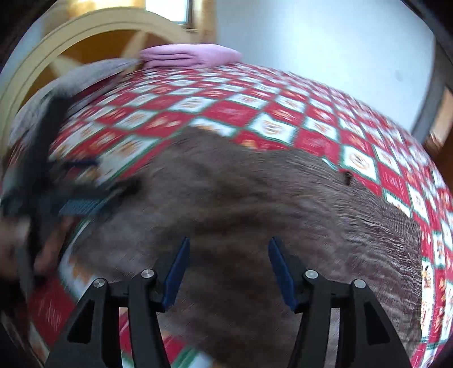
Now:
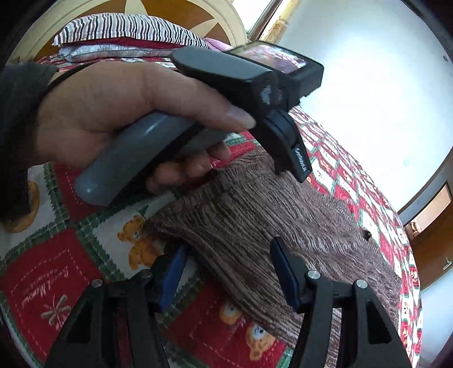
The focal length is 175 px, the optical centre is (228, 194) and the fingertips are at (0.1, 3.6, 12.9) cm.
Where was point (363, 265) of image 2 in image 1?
[334, 226]
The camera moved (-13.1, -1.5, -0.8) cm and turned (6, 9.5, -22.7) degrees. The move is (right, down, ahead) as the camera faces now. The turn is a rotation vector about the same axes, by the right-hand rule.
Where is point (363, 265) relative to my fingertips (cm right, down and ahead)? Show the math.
Same point in image 1: (334, 226)
Lens distortion: too large to triangulate
Estimated depth ~ 17.6 cm
Right of the camera ~ 19.1 cm
Down from the camera ~ 10.0 cm
Offset = (right, down, depth) - fingertips = (19.1, 10.0, 17.6) - (0.1, 3.6, 12.9) = (19.0, 6.4, 4.7) cm
If I closed now, would that point be between the fingertips? no
